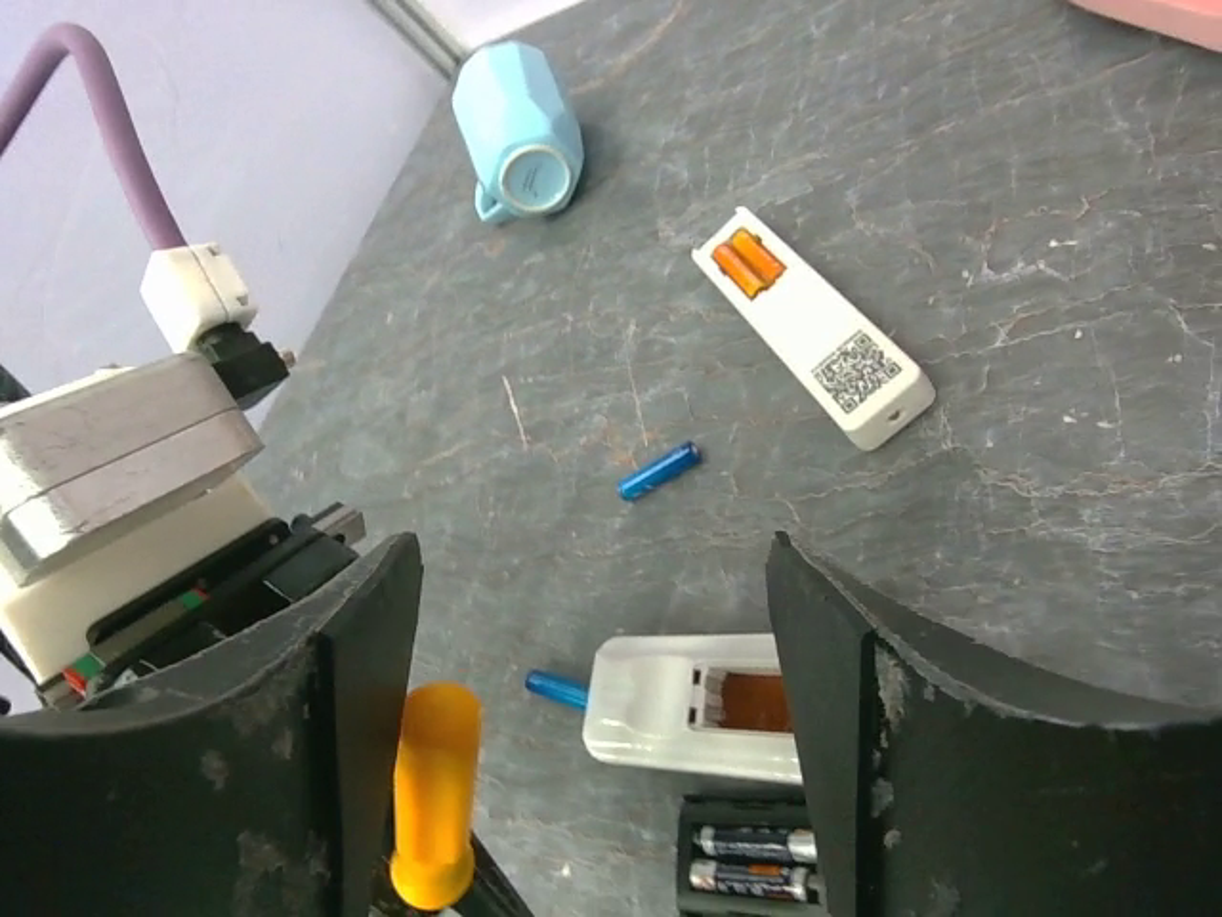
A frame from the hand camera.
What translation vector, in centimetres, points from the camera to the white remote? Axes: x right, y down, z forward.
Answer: (9.6, -2.9, 27.8)
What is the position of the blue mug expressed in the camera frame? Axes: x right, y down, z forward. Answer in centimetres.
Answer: (-5.8, -21.7, 46.8)
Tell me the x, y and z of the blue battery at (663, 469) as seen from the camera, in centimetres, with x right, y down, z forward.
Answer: (2.5, 0.4, 34.2)
